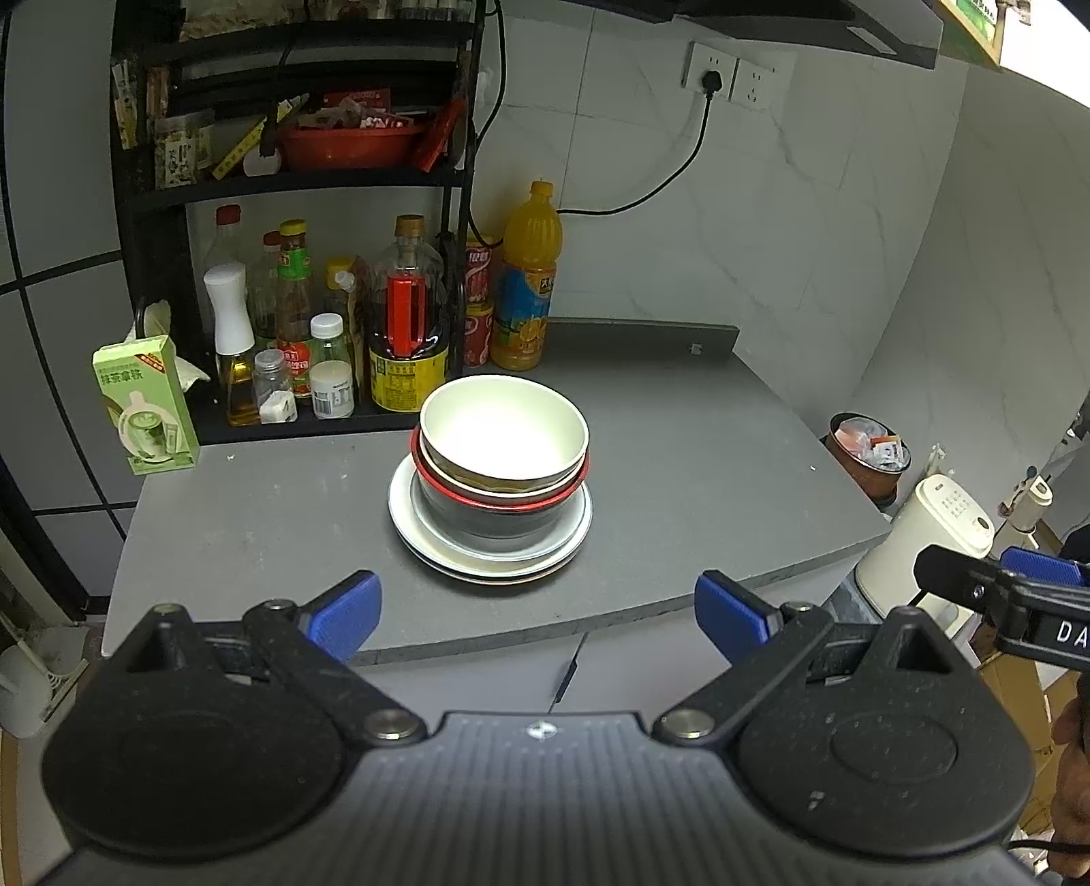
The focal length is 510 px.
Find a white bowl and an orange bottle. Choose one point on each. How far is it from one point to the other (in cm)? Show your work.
White bowl: pixel (512, 435), depth ~ 47.0 cm
Orange bottle: pixel (535, 235), depth ~ 61.0 cm
Gap in the image plane ~ 26.6 cm
Depth gap = 61.0 - 47.0 = 14.0 cm
Total distance = sqrt(gap in the image plane**2 + depth gap**2) = sqrt(26.6**2 + 14.0**2) = 30.1 cm
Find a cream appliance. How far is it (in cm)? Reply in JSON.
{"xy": [940, 512], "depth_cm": 64.7}
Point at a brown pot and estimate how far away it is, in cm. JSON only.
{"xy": [879, 484], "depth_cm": 92.4}
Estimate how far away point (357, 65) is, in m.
0.436
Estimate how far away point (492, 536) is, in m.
0.419
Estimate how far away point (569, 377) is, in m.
0.749
